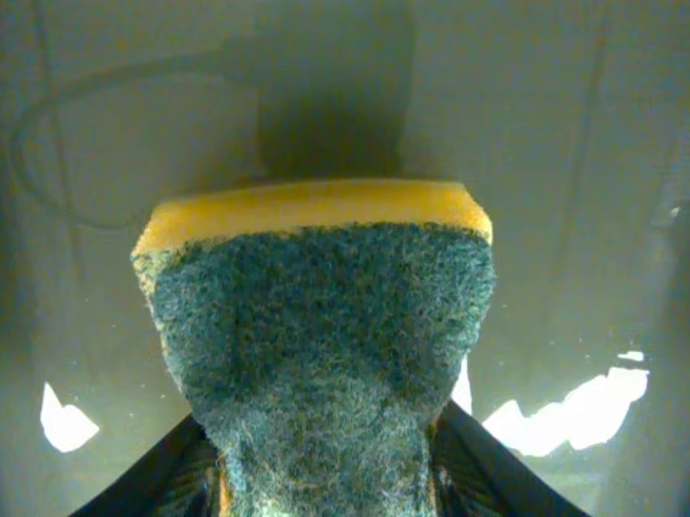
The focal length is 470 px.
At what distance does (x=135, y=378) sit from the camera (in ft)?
0.336

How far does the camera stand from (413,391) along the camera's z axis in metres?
0.074

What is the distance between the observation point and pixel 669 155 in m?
0.089

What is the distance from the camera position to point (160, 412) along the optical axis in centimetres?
10.6

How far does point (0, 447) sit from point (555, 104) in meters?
0.141

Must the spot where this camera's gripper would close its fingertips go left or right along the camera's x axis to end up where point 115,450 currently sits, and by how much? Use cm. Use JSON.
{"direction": "left", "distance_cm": 5.1}

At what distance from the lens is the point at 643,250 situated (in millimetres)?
96

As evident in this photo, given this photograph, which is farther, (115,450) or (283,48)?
(115,450)

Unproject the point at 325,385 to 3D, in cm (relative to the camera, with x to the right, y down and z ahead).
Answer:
(-0.3, 2.0, 7.2)

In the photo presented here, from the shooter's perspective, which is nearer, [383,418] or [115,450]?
[383,418]

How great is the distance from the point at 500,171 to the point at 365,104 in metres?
0.029

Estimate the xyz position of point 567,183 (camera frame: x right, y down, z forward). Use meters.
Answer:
(0.042, -0.014, 0.090)

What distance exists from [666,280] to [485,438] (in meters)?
0.056

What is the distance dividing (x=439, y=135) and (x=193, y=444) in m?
0.068

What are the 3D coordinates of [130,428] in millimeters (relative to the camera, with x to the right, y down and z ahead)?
(-51, 40, 107)

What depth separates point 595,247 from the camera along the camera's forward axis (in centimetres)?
9.5

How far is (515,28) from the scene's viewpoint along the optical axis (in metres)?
0.080

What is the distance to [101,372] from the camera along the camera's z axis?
0.102m

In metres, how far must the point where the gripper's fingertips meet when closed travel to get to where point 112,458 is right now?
0.056

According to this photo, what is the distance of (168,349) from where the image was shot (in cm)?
7.2

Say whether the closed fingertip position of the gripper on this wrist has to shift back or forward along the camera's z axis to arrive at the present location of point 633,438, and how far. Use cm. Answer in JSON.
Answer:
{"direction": "forward", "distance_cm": 1.8}

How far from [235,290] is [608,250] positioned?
2.96 inches

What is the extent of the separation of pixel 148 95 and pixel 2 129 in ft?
0.092

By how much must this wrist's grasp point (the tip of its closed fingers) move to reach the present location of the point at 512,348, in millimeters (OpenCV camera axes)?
(41, -14, 8)
